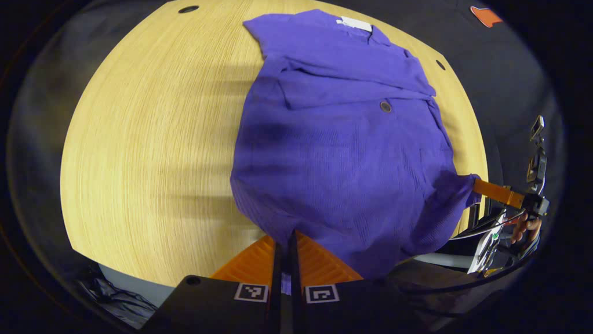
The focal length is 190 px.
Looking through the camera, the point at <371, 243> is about 21.8 centimetres away.
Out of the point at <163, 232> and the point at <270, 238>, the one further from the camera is the point at <163, 232>.
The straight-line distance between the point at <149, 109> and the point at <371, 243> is 38.2 centimetres.
